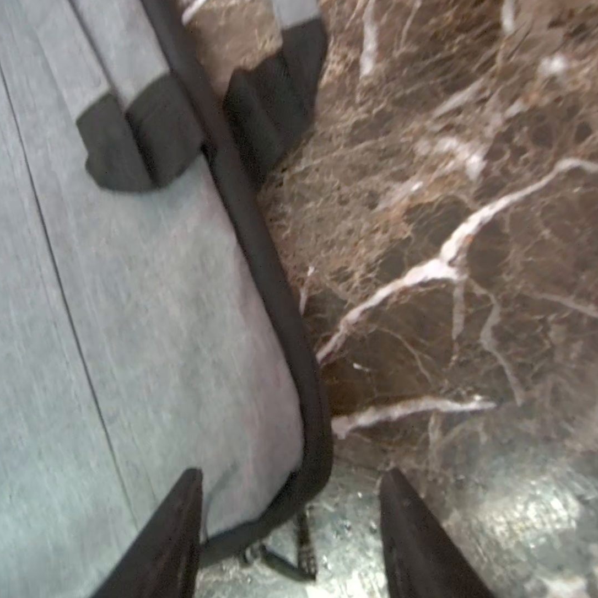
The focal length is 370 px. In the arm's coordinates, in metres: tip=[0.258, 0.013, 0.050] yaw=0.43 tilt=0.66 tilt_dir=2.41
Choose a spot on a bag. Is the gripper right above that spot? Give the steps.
Bag: pixel (37, 339)
Where the gripper would land: (320, 447)
Error right in the image ≈ -0.104 m
Error up in the image ≈ 0.035 m
Image right, in the arm's axes = (cos(yaw), sin(yaw)) = (cos(0.43), sin(0.43)) = (0.909, 0.417)
Image up, in the arm's axes = (-sin(yaw), cos(yaw)) = (-0.417, 0.909)
Move = error right × image right + error up × image up = -0.104 × (0.909, 0.417) + 0.035 × (-0.417, 0.909) = (-0.109, -0.012) m
Target = tip + move = (0.258, 0.013) + (-0.109, -0.012) = (0.149, 0.001) m
Distance to move = √((-0.109)² + (-0.012)²) = 0.110 m
Lined up (within 0.02 m)? 0.110 ≥ 0.02, so no
